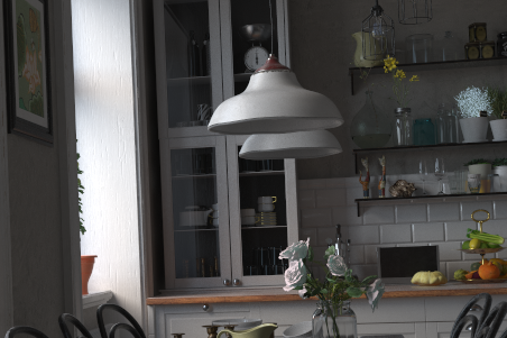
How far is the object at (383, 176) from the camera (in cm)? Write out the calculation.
Edges: (382, 155), (382, 198)
True size ≈ 25.9 cm
Size in the image = 198 − 155 = 43 px
Focal length ≈ 990 px
Distance from the camera = focal length × true size ÷ size in the image = 990 × 25.9 ÷ 43 = 596.3 cm
